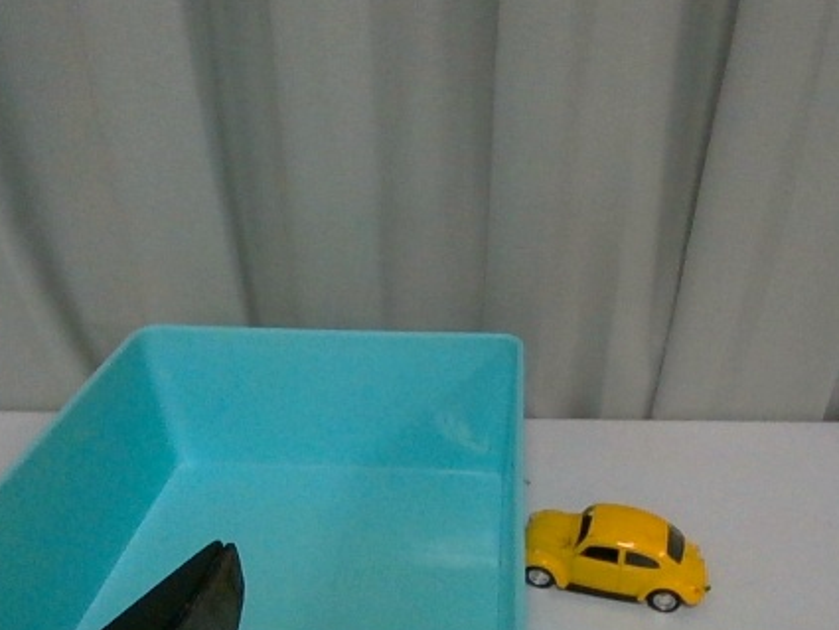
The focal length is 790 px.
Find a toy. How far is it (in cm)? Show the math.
Location: (614, 550)
Opposite edges: (611, 595), (628, 506)
Size in pixels = √((628 - 611)² + (595 - 506)²) = 91 px
Physical size ≈ 4.9 cm
Distance from the camera = focal length · physical size / size in pixels = 790 · 4.9 / 91 = 42.5 cm
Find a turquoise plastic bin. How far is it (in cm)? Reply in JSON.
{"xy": [346, 569], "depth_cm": 44.9}
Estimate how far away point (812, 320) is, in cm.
53.4
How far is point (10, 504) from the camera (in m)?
0.364
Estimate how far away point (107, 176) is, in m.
0.488
